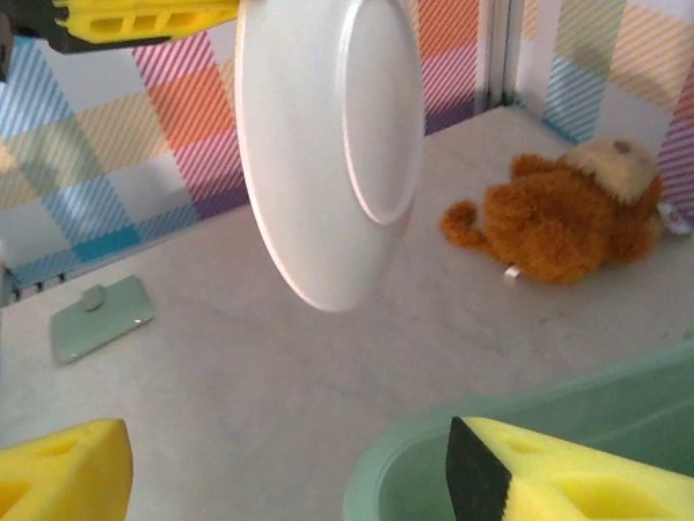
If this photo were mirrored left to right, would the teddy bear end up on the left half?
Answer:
yes
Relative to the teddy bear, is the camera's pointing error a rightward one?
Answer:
no
